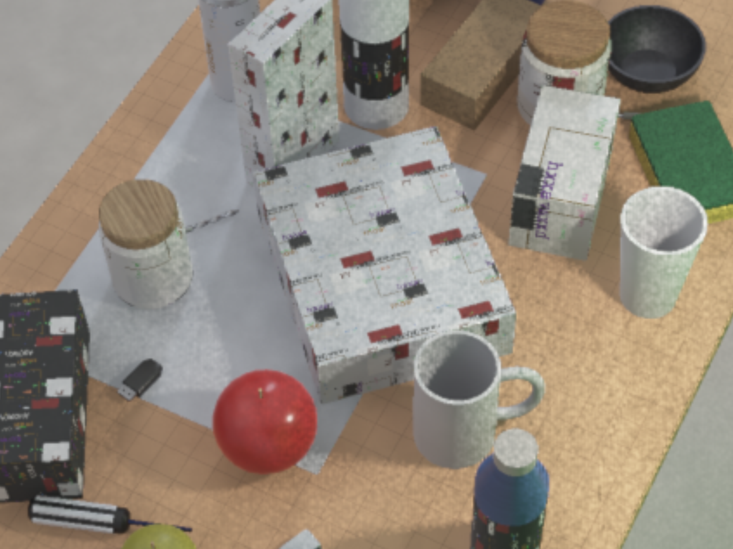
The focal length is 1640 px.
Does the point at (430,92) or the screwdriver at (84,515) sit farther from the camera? The point at (430,92).
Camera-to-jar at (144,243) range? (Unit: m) 1.32 m.
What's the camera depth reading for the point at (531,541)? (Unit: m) 1.20 m.
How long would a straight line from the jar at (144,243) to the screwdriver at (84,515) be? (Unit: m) 0.22 m.
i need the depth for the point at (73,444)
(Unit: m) 1.26 m.
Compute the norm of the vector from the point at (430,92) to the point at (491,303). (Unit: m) 0.26 m.
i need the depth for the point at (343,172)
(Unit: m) 1.40 m.
